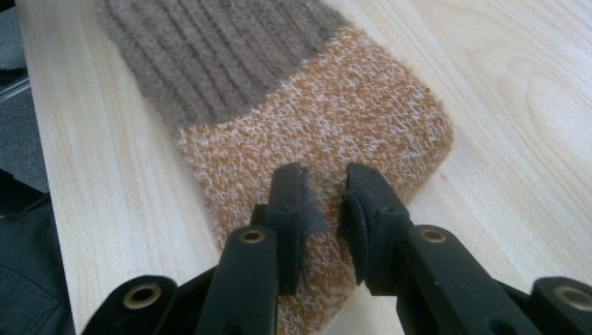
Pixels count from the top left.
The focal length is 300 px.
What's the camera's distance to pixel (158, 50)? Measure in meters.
0.162 m

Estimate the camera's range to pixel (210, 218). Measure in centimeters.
15.2 cm

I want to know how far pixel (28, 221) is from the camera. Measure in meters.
0.248 m

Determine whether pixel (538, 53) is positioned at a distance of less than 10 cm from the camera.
no

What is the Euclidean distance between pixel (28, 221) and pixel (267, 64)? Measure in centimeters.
25.1 cm

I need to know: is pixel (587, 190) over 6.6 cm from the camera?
yes

